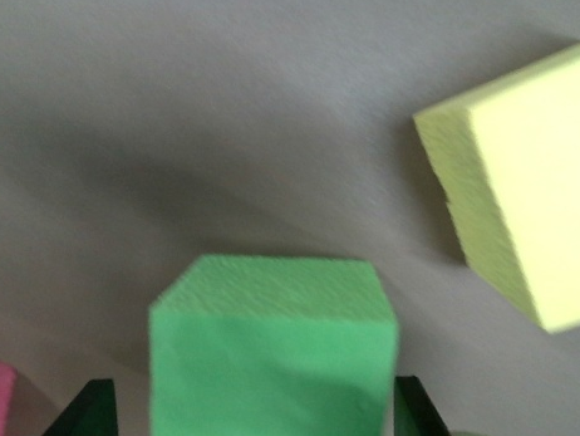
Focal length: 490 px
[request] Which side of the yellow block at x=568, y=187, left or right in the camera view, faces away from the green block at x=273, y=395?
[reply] right
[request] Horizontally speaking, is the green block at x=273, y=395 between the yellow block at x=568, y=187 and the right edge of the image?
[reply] no
